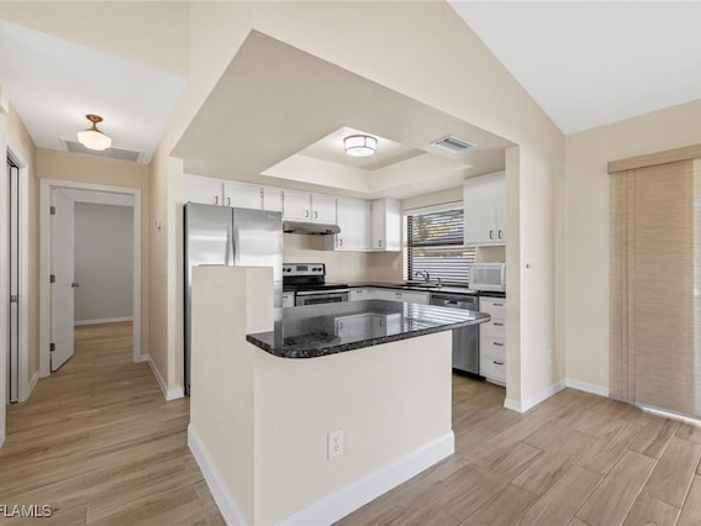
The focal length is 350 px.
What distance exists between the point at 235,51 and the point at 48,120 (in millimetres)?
2532

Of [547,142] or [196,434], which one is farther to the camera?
[547,142]

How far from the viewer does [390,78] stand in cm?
190

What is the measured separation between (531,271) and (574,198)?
953mm

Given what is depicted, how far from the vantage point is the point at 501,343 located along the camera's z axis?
3.31 m

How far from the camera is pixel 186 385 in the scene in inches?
127

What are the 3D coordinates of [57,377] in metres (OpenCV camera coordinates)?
(-3.16, 1.24, 3.85)

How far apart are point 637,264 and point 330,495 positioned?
9.82ft

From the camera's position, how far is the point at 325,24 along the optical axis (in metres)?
1.65

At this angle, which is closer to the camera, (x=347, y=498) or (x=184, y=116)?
(x=347, y=498)

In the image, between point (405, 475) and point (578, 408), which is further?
point (578, 408)

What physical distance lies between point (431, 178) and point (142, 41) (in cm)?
286

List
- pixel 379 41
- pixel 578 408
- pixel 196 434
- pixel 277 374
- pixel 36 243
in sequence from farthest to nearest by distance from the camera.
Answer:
1. pixel 36 243
2. pixel 578 408
3. pixel 196 434
4. pixel 379 41
5. pixel 277 374

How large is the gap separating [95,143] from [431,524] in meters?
3.47

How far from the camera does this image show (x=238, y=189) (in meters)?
4.02

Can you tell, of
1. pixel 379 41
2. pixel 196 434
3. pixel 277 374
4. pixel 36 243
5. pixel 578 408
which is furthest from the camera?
pixel 36 243

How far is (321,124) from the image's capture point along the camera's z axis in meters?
2.40

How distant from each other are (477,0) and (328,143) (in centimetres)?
180

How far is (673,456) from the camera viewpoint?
211 cm

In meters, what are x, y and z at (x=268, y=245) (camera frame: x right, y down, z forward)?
(-0.85, -0.19, 3.64)

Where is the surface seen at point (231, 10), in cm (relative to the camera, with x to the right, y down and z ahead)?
(-56, -120, 166)

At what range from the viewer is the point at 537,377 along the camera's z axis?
2962 mm

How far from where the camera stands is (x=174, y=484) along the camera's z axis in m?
1.92
